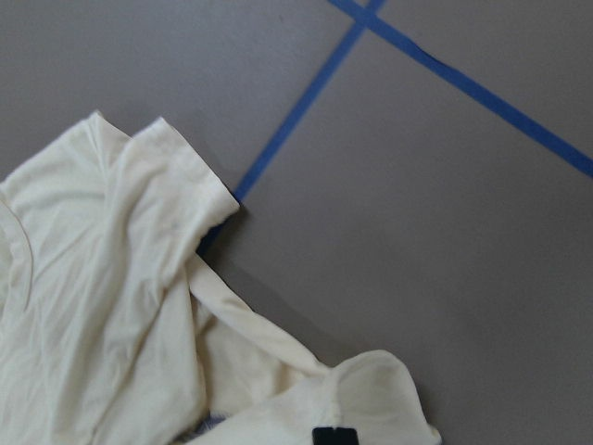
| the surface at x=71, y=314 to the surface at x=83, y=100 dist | 17.4 centimetres |
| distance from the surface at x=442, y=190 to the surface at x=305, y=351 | 14.4 centimetres |
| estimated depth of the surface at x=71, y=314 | 34.2 centimetres |
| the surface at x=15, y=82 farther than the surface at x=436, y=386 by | 8.4 centimetres |
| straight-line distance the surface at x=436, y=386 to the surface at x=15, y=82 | 41.4 centimetres |
